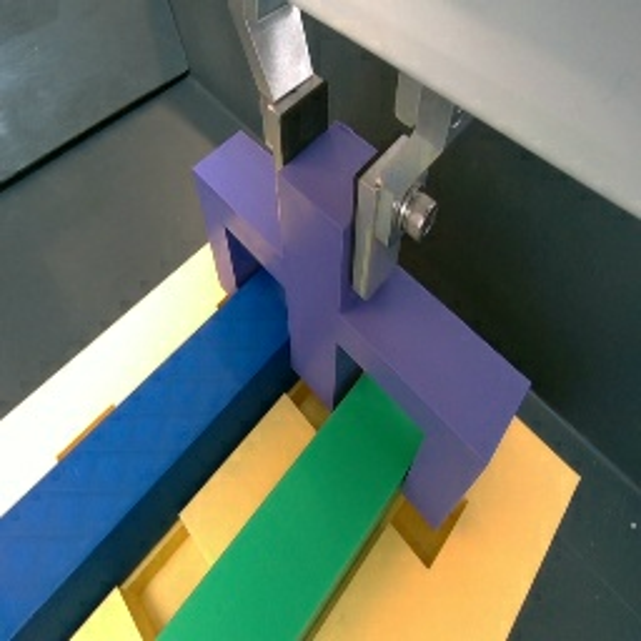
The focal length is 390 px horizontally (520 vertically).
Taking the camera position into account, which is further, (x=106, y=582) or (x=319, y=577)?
(x=106, y=582)

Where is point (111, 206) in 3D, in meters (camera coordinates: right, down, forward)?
(-0.182, -0.077, 0.350)

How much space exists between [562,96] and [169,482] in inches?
6.68

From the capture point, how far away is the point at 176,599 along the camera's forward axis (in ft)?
0.623

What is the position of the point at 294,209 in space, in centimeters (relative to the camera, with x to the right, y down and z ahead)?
(-0.7, -2.9, 13.7)

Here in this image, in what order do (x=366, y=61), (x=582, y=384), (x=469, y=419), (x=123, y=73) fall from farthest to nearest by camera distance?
(x=123, y=73), (x=366, y=61), (x=582, y=384), (x=469, y=419)

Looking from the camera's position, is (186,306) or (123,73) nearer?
(186,306)

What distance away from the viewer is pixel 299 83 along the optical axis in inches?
5.11

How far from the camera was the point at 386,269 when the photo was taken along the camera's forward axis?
0.138 m

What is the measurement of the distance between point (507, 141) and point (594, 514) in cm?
17.8

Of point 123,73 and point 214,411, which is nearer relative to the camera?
point 214,411

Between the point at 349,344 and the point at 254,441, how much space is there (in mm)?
74

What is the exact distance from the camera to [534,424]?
26.2 cm

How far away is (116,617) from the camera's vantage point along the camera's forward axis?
0.544 ft

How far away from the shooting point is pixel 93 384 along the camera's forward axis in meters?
0.214

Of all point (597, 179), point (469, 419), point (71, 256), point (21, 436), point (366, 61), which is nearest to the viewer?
point (597, 179)

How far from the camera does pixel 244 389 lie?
0.186m

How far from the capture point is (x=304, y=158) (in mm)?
136

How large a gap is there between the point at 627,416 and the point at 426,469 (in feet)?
0.539

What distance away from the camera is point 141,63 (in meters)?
0.414

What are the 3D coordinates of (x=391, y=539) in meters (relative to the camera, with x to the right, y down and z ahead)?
(0.036, 0.076, 0.179)

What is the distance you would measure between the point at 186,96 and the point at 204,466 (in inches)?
13.61

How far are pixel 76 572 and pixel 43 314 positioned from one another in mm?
204
